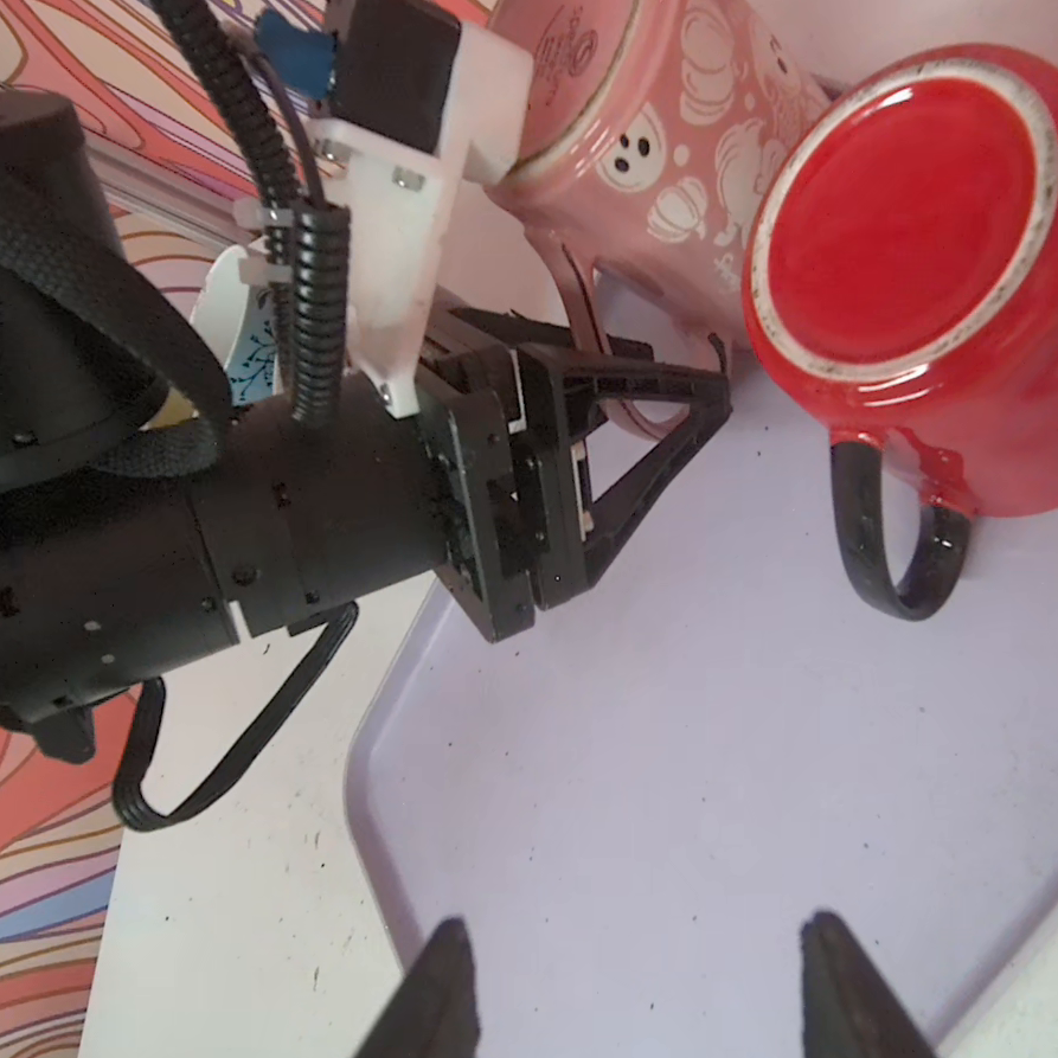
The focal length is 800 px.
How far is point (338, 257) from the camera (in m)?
0.154
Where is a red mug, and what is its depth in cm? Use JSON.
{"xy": [972, 277], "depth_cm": 15.9}
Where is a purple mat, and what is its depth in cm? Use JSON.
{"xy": [761, 733], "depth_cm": 26.7}
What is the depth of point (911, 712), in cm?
23.4
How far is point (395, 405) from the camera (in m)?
0.199
